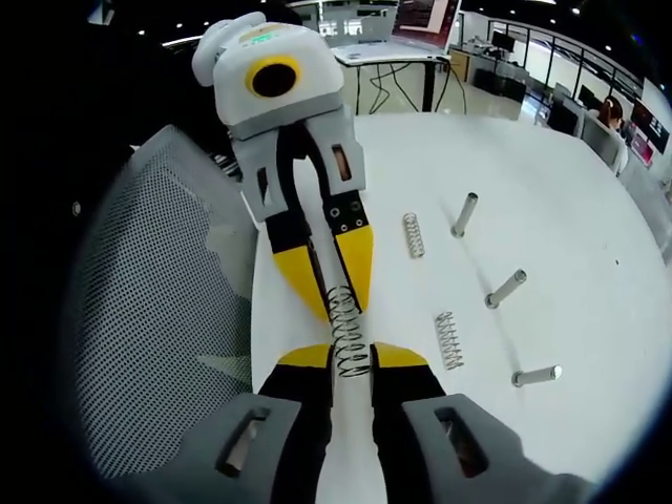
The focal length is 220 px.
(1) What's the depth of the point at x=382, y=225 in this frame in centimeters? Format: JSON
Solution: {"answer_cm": 25.1}
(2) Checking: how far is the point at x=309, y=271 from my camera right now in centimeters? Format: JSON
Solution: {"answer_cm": 12.1}
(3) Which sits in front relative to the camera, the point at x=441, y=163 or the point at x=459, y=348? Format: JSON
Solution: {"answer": "point at x=459, y=348"}
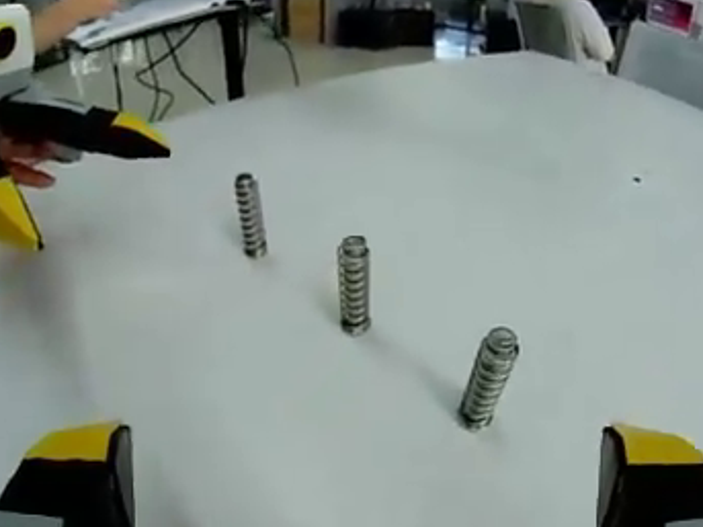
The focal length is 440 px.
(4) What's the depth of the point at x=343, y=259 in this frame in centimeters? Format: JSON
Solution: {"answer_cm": 20.8}
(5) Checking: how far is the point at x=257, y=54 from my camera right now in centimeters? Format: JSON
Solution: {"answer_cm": 409.4}
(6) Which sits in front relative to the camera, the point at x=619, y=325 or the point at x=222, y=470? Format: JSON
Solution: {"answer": "point at x=222, y=470"}
